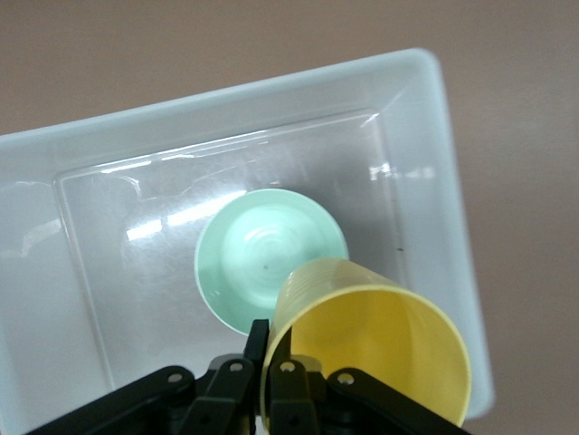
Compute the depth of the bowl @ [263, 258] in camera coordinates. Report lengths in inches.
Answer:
about 13 inches
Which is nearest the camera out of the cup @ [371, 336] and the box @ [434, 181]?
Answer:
the cup
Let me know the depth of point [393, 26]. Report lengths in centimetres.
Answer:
about 31 centimetres
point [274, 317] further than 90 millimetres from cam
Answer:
yes
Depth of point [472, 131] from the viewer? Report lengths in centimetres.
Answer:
about 32 centimetres
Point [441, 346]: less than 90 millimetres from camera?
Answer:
no
